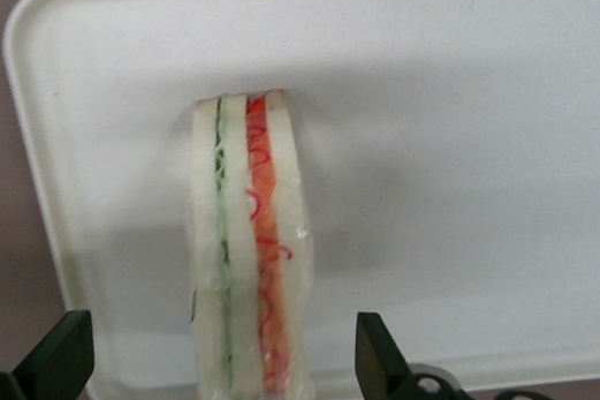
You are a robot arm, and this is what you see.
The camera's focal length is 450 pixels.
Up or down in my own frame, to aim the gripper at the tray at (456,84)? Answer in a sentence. To aim directly at the tray at (456,84), the end effector must shift, in its own frame, up.
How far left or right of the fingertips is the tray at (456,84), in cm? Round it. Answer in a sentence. To be in line with the tray at (456,84), the fingertips should slide 12 cm to the right.
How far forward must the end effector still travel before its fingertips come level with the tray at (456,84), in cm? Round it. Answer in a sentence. Ignoring sideways offset, the tray at (456,84) is ahead of the fingertips along the gripper's pointing direction by 9 cm.
